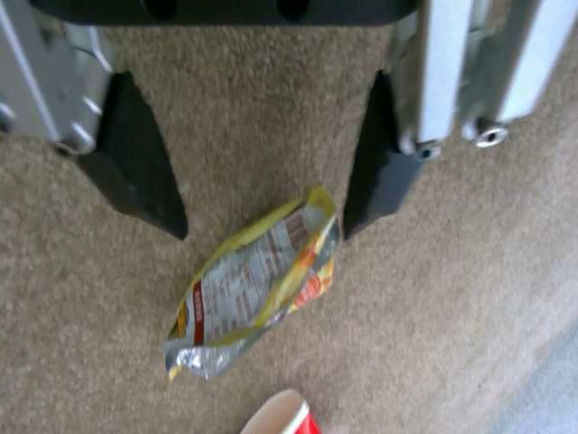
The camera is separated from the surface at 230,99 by 4.9in.
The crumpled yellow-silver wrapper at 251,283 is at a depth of 5.0in.
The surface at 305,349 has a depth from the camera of 8.6in.
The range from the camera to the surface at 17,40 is 2.2in.
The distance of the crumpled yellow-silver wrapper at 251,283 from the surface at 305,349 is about 4.2in.
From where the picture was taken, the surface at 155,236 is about 5.3in away.
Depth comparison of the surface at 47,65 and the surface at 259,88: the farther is the surface at 259,88.
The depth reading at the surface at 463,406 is 17.5in.
